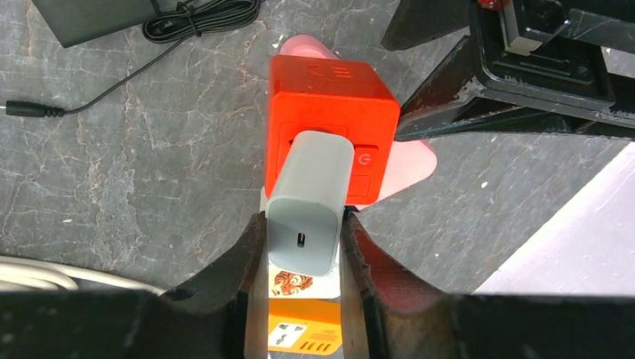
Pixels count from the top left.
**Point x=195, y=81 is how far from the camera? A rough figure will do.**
24 centimeters

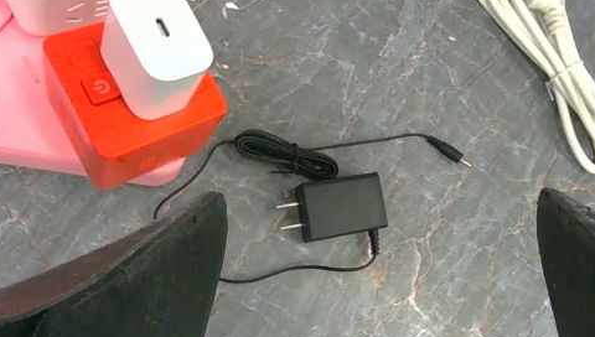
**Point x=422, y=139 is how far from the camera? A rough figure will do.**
36 centimeters

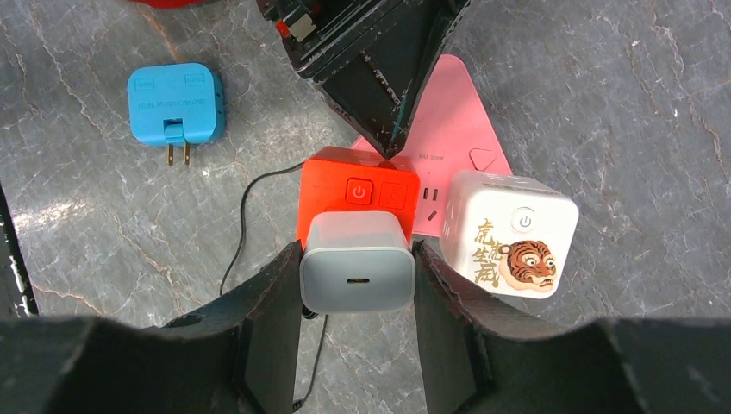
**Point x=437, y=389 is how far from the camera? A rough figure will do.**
10 centimeters

